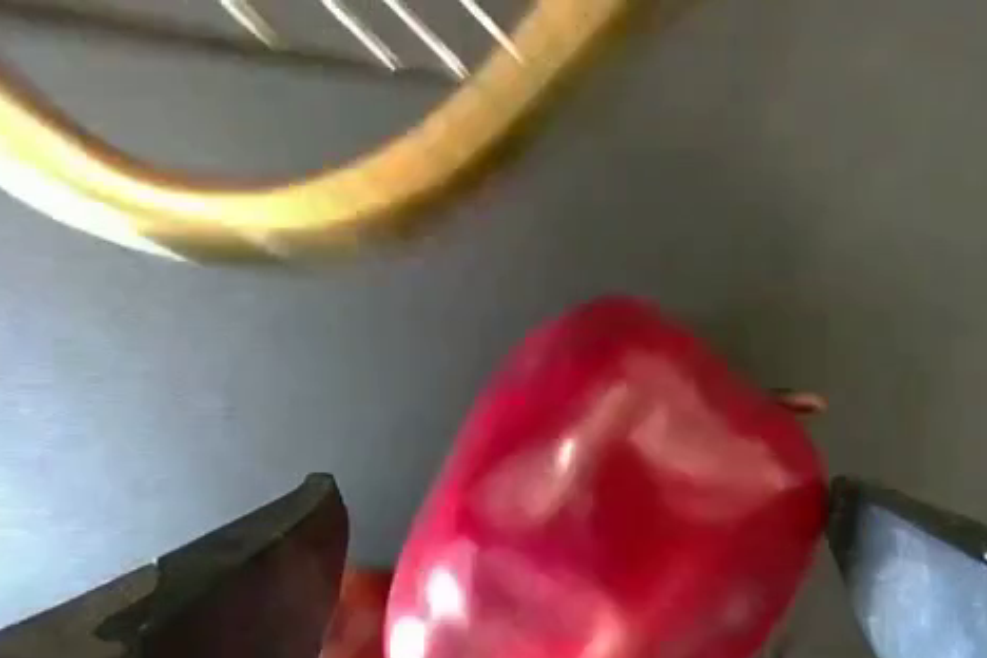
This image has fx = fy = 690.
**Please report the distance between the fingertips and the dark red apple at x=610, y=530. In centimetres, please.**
My estimate: 0.6 centimetres.

